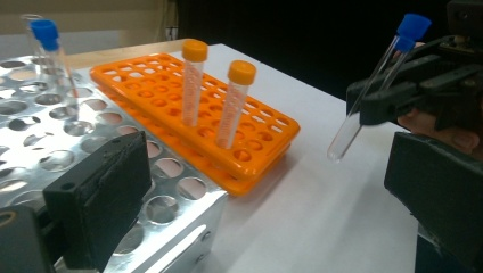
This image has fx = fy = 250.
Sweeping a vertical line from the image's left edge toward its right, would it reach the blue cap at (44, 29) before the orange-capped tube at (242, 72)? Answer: Yes.
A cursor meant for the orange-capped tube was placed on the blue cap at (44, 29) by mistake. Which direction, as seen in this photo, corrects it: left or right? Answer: Right.
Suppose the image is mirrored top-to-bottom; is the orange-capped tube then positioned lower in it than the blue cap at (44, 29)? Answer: No.
